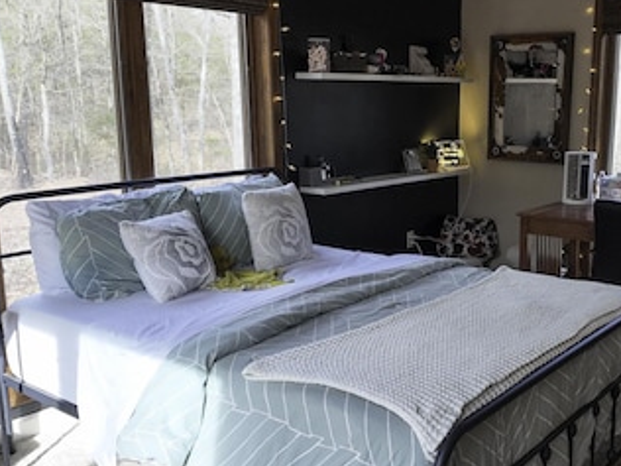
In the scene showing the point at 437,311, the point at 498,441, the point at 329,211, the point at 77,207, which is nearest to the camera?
the point at 498,441

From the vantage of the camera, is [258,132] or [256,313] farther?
[258,132]

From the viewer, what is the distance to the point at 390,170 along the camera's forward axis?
16.4ft

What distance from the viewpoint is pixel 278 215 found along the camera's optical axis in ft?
11.4

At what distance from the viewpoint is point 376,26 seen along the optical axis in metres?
4.72

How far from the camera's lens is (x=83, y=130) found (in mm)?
3493

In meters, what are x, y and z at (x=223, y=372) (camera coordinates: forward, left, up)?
(2.27, 0.25, -0.41)

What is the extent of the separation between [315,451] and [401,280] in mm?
1169

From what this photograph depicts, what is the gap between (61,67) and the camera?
11.2ft

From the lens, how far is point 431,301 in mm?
2727

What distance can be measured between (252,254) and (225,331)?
1025mm

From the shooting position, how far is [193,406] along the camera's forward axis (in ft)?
7.57

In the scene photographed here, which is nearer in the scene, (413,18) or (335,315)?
(335,315)

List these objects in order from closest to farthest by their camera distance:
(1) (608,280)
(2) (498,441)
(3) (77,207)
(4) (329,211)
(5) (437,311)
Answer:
(2) (498,441) < (5) (437,311) < (3) (77,207) < (1) (608,280) < (4) (329,211)

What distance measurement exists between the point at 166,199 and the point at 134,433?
117cm

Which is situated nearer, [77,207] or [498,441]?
[498,441]

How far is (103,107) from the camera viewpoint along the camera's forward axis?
3.56 metres

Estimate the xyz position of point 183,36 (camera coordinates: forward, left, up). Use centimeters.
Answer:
(382, 60, 96)

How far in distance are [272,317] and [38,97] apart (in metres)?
1.51

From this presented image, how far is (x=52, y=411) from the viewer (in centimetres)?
336

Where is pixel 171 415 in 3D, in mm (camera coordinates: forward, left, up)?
(2360, 408, -550)

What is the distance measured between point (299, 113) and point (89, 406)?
2173 millimetres

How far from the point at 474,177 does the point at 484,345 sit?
3.33 m
